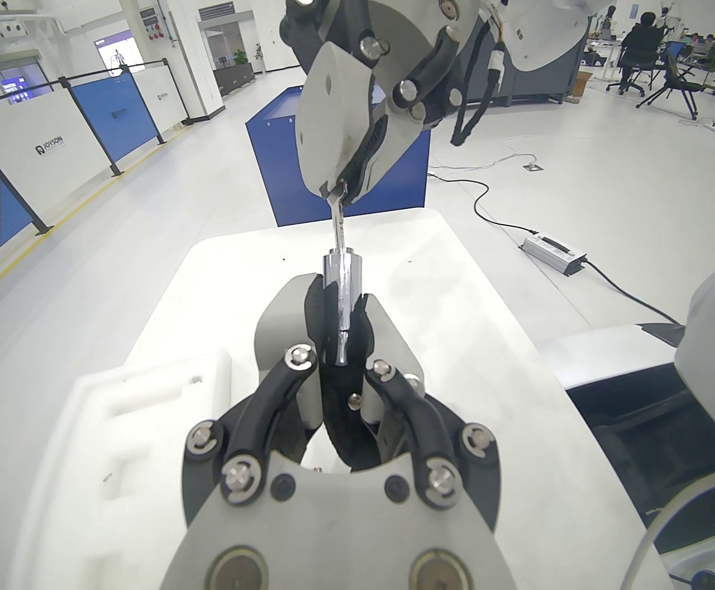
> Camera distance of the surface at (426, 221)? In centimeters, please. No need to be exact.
Roughly 59 cm.
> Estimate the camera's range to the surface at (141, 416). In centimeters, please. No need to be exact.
About 31 cm from the camera.
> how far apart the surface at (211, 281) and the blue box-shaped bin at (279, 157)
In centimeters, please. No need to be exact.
It comes to 33 cm.
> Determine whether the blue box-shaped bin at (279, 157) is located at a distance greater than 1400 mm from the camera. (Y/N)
N
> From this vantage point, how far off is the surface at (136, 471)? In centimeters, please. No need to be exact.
About 27 cm from the camera.
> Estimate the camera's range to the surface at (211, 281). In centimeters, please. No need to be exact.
54 cm or so.
